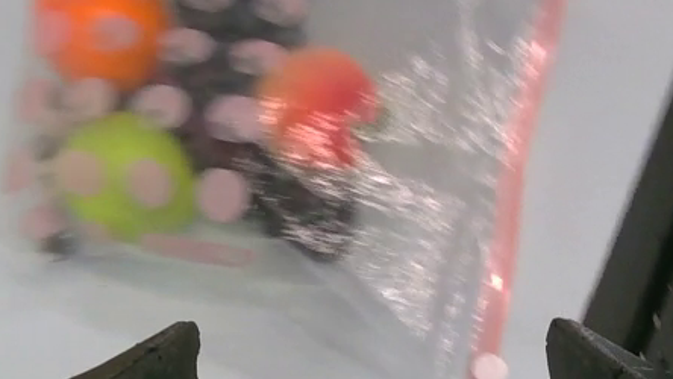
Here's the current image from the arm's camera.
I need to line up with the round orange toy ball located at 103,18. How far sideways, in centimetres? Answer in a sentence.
The horizontal offset in the image from the tool tip to the round orange toy ball located at 103,18 is 14.9cm to the left.
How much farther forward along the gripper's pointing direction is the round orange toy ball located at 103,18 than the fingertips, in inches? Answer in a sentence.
Depth-wise, along the approach, the round orange toy ball located at 103,18 lies in front of the fingers by 9.0in.
